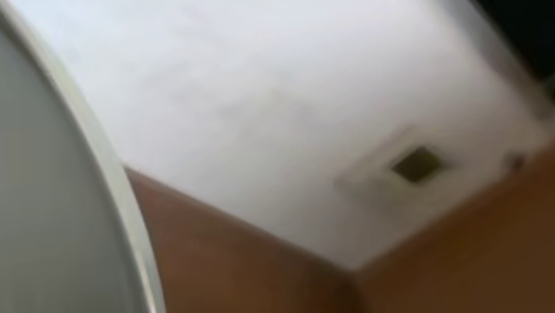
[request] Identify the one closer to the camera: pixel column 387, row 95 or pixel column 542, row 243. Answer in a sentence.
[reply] I'd say pixel column 387, row 95.
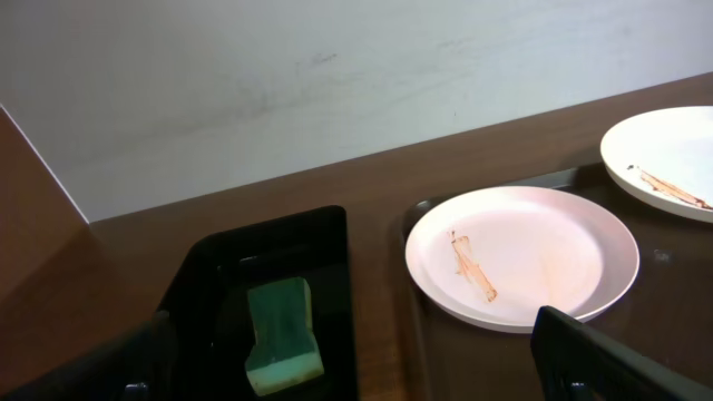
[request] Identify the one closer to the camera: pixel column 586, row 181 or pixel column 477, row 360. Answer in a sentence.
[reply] I'd say pixel column 477, row 360.
